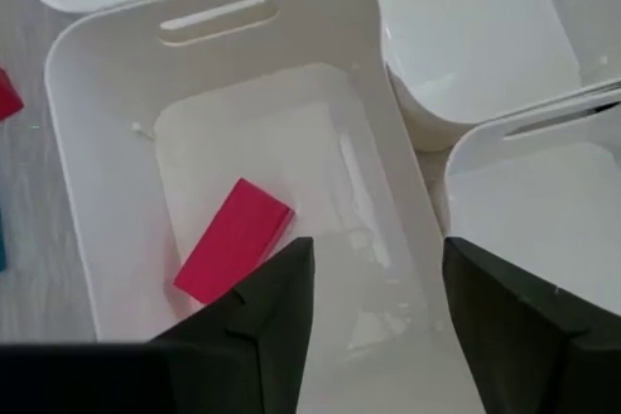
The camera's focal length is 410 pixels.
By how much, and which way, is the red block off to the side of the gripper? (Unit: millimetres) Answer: 65 mm left
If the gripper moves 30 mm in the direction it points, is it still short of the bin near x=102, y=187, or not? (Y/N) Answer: Y
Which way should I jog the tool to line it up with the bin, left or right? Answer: left
